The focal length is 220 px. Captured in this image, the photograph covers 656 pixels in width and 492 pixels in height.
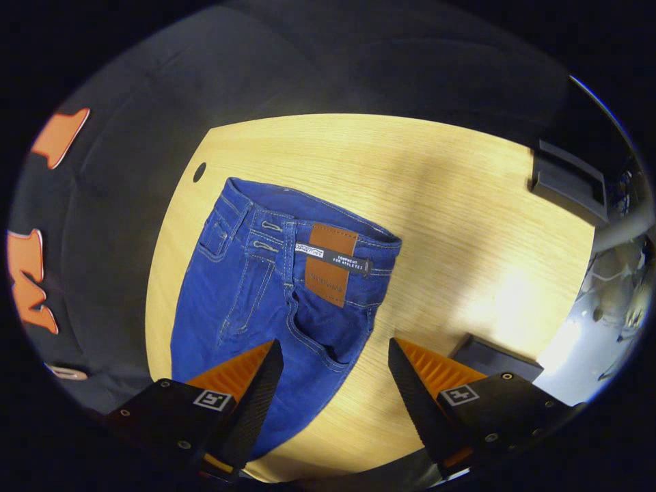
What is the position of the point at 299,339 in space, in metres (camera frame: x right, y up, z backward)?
(-0.025, -0.095, -0.179)

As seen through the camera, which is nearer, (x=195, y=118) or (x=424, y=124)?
(x=424, y=124)

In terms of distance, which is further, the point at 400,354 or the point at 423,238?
the point at 423,238

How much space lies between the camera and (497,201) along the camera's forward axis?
0.130 metres

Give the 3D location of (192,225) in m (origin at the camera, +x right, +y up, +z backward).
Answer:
(-0.263, 0.046, -0.365)

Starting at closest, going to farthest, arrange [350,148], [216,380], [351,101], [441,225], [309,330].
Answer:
[216,380] < [441,225] < [309,330] < [350,148] < [351,101]

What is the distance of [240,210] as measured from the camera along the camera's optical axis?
272mm

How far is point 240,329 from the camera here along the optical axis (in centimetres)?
22.2

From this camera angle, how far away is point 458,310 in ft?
0.440

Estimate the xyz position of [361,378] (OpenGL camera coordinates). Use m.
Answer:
(0.030, -0.132, -0.159)

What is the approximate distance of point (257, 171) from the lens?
0.930ft

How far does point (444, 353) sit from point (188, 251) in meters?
0.426

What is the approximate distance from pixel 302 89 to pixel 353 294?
65.5 cm

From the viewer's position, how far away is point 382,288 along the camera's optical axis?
0.161 meters

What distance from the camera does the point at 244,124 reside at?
0.357 metres

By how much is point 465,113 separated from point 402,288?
28.60 inches

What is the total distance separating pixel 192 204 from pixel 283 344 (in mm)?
374

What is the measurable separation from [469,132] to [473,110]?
1.874 ft

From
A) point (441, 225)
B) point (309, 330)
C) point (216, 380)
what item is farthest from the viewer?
point (309, 330)

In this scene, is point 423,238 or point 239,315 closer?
point 423,238

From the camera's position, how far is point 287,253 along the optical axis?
0.187m

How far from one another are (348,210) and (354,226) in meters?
0.020

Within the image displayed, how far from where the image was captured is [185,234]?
1.241 ft
